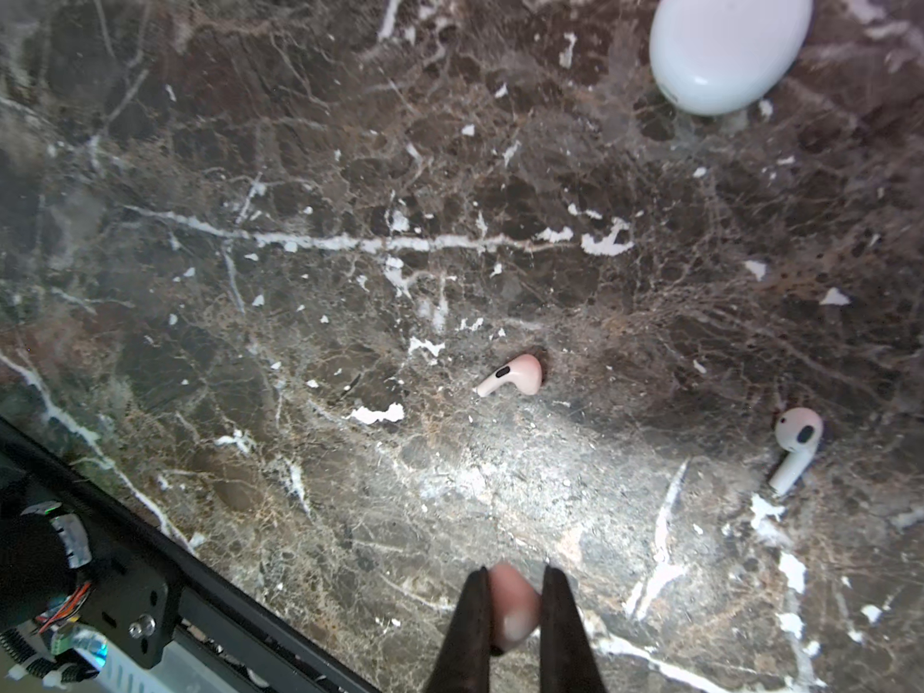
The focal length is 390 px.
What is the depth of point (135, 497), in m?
0.266
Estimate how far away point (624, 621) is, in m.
0.176
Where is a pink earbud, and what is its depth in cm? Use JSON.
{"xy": [516, 373], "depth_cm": 16.8}
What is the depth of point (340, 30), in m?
0.193
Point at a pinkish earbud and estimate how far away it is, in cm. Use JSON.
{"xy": [510, 601], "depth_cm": 8.9}
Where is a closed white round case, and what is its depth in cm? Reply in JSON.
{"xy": [730, 51], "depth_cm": 13.2}
